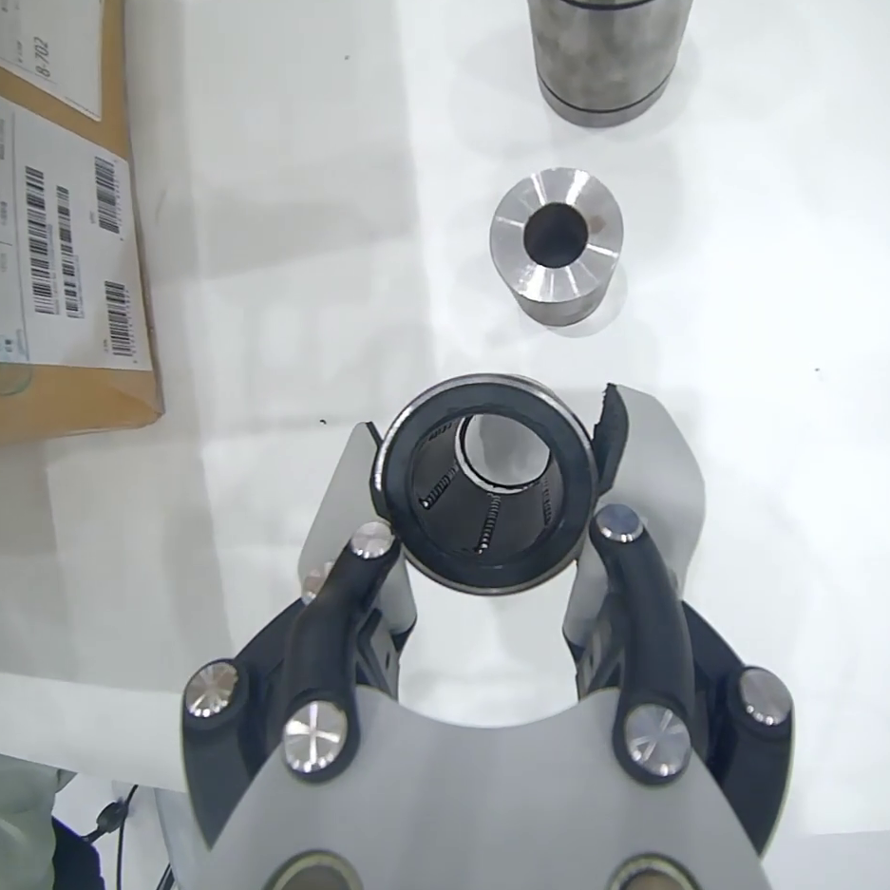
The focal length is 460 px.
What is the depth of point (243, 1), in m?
0.190
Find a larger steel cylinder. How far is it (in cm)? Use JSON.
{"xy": [612, 28], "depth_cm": 11.8}
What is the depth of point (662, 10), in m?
0.114
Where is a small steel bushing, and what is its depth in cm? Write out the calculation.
Position in the image: (558, 247)
Endpoints: (500, 275), (620, 215)
Size in the image = √((620 - 500)² + (275 - 215)²) = 134 px
Real size ≈ 3.7 cm
Depth = focal length × real size / size in the image = 460 × 3.7 / 134 = 12.7 cm
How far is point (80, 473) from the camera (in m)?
0.224
